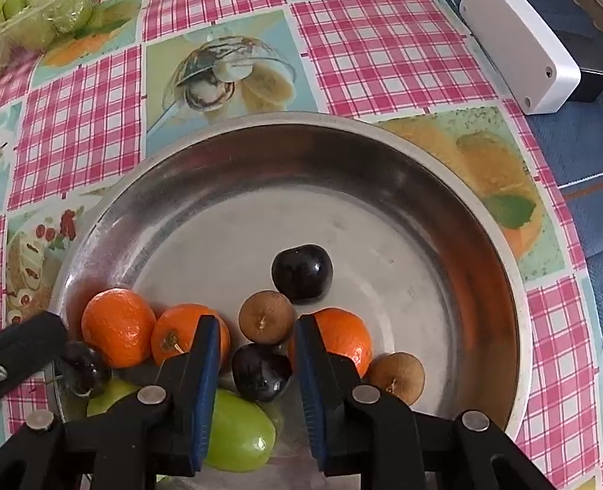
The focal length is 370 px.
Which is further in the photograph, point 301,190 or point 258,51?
point 258,51

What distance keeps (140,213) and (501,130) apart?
0.228 m

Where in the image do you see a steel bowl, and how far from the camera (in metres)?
(395, 250), 0.187 metres

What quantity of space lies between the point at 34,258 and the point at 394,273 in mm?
228

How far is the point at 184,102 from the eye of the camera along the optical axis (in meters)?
0.227

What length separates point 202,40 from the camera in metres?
0.243

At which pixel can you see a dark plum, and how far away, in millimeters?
(260, 372), 152 millimeters

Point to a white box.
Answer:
(519, 40)

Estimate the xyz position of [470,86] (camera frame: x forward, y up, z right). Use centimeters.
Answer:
(21.8, 10.7, 12.1)

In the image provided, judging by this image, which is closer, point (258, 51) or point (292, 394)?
point (292, 394)

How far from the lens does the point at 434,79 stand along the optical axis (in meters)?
0.221

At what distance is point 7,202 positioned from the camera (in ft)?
0.706

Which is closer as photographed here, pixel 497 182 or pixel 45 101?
pixel 497 182

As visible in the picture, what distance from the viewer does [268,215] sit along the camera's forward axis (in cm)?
19.7

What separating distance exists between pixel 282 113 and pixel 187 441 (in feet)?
0.517

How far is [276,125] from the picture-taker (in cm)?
17.8

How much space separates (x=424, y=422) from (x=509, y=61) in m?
0.245

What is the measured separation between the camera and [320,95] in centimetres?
22.2

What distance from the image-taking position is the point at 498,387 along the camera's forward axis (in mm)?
142

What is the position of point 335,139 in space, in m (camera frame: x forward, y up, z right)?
(0.180, 0.053, 0.018)
